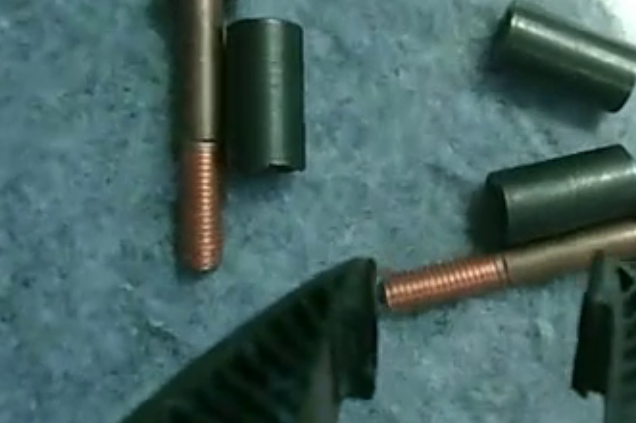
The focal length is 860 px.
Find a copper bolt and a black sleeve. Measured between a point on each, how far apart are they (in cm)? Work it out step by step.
Copper bolt: pixel (529, 264), depth ≈ 20.6 cm
Black sleeve: pixel (562, 195), depth ≈ 20.5 cm
Gap across the image ≈ 1.8 cm
Depth gap = 20.6 - 20.5 = 0.1 cm
Straight-line distance = √(gap across the image² + depth gap²) = √(1.8² + 0.1²) = 1.8 cm
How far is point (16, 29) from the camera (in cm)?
20.4
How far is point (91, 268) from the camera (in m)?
0.199
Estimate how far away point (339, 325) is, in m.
0.116
